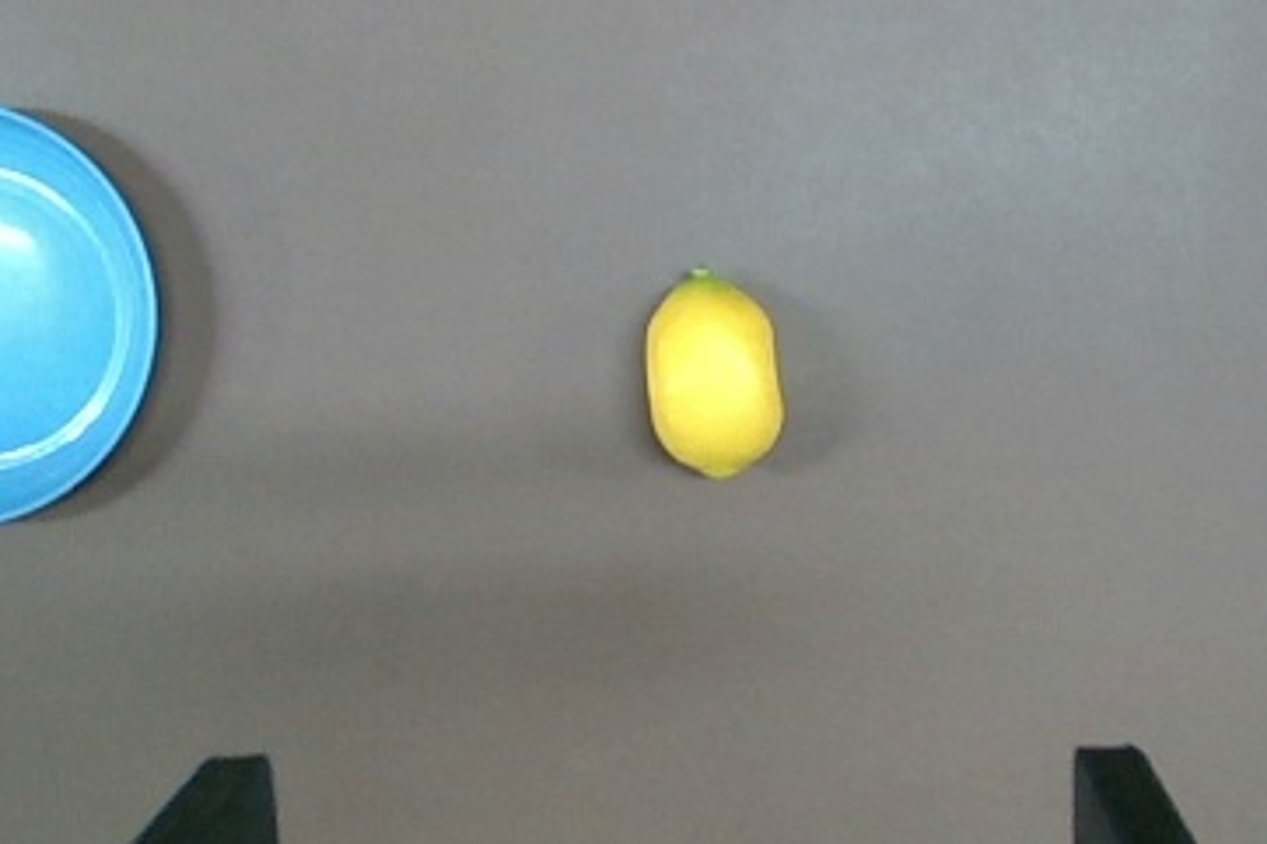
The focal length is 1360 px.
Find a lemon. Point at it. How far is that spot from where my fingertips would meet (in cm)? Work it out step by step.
Where the fingertips would meet: at (679, 768), depth ~ 16.4 cm
Lemon: at (708, 348), depth ~ 58.3 cm
Forward = object depth - fingertip depth = 58.3 - 16.4 = 41.9 cm
Right of the fingertips ~ -1.5 cm
Down from the fingertips ~ -2.8 cm
Straight-line distance = sqrt(forward**2 + right**2 + down**2) = sqrt(41.9**2 + (-1.5)**2 + (-2.8)**2) = 42.0 cm
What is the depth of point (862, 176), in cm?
63.5
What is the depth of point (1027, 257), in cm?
63.4
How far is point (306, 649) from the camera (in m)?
0.654
